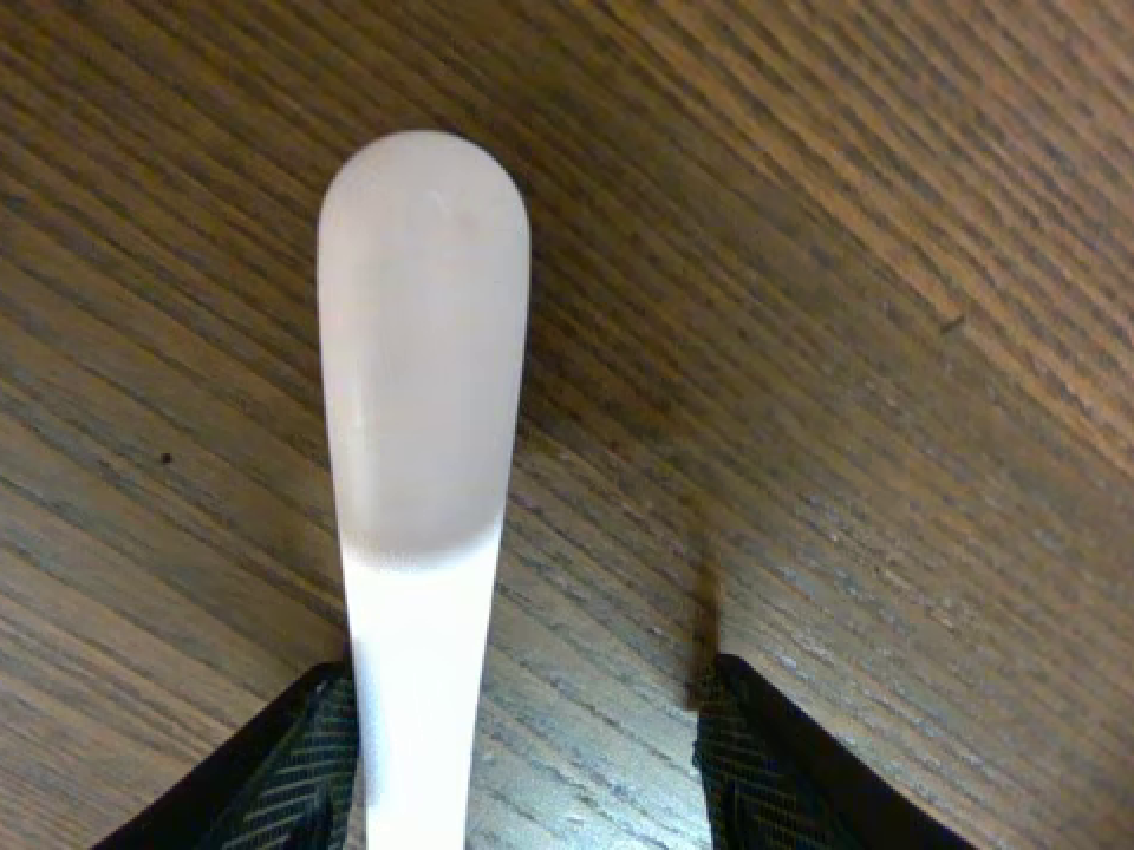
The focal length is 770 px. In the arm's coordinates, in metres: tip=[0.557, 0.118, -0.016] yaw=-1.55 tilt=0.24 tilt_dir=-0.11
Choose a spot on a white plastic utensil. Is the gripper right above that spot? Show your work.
White plastic utensil: at (424, 239)
Spot straight below the gripper: (526, 697)
Error right in the image ≈ -0.010 m
Error up in the image ≈ 0.055 m
Image right, in the arm's axes = (cos(yaw), sin(yaw)) = (cos(-1.55), sin(-1.55)) = (0.021, -1.000)
Image up, in the arm's axes = (-sin(yaw), cos(yaw)) = (1.000, 0.021)
Move = error right × image right + error up × image up = -0.010 × (0.021, -1.000) + 0.055 × (1.000, 0.021) = (0.055, 0.011) m
Goal = tip + move = (0.557, 0.118) + (0.055, 0.011) = (0.612, 0.129) m
Length of the move = √(0.055² + 0.011²) = 0.056 m
Lined up (within 0.02 m)? 0.056 ≥ 0.02, so no
